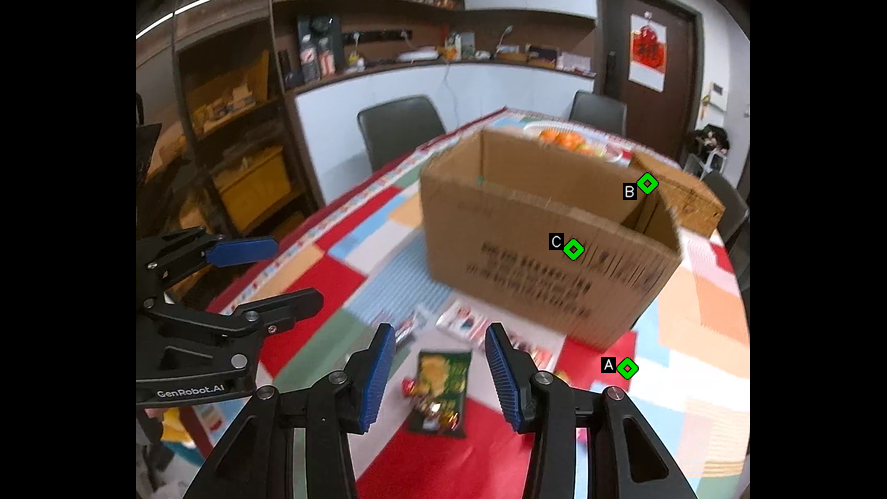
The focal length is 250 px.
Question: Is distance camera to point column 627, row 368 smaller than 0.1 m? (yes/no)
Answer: No

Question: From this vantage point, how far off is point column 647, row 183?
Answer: Roughly 0.212 m

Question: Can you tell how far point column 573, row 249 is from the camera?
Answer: Roughly 0.171 m

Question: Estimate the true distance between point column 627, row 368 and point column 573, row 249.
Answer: Roughly 0.170 m

